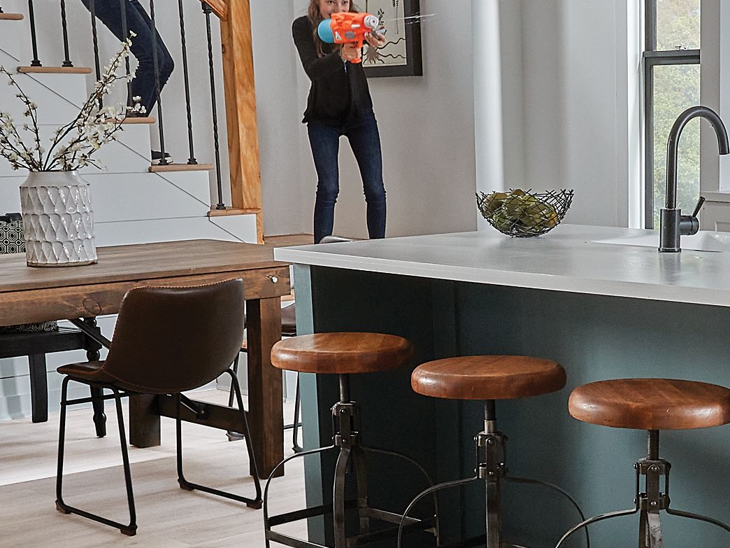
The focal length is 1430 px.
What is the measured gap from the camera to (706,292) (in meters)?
2.29

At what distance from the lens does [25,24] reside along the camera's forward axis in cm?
620

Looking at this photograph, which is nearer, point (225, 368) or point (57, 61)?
point (225, 368)

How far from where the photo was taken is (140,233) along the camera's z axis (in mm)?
5982

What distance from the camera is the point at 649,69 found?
19.4 feet

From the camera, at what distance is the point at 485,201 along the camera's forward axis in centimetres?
343

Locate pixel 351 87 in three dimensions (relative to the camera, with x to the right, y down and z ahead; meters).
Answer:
(-0.05, -0.78, 6.13)

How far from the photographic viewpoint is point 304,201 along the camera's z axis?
794 centimetres

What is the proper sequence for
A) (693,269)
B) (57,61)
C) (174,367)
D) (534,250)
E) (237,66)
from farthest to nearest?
(57,61)
(237,66)
(174,367)
(534,250)
(693,269)

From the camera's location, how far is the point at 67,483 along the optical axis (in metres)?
4.57

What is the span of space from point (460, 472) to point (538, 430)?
30 cm

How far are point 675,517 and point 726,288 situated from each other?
2.62 feet

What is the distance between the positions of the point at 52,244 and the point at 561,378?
1997 mm

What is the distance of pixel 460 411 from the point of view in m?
3.41

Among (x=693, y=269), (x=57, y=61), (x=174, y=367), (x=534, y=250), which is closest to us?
(x=693, y=269)

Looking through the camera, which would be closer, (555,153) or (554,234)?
(554,234)

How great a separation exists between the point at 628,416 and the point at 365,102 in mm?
3994

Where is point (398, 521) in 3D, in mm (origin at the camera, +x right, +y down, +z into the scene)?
(74, 533, 3117)

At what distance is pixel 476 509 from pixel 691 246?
80 centimetres

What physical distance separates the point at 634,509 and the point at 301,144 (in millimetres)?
5567

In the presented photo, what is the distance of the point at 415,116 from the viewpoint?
22.9 ft

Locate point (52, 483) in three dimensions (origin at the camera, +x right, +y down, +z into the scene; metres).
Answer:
(-0.93, 0.64, 4.59)

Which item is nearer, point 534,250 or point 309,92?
point 534,250
